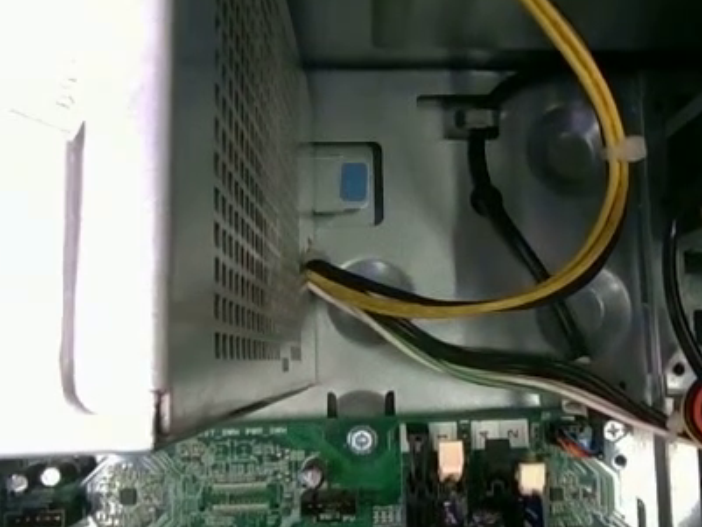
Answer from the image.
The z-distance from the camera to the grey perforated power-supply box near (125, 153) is 0.062 metres.
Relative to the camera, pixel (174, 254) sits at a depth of 0.062 metres.
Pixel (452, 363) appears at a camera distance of 0.192 metres.
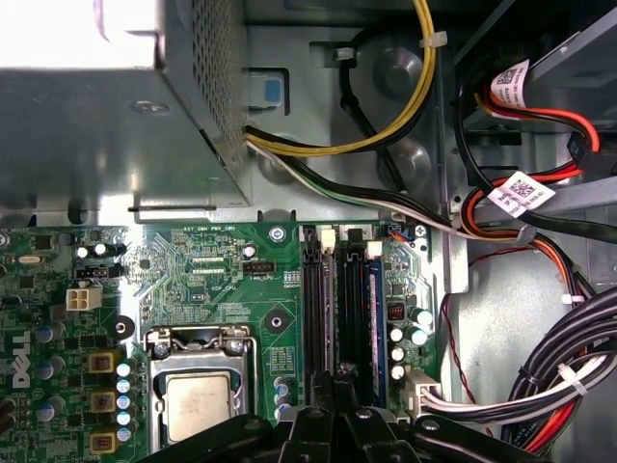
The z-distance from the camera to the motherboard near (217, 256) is 0.189 metres.
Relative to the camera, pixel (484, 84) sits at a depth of 0.157 metres.
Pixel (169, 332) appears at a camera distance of 0.182 metres.
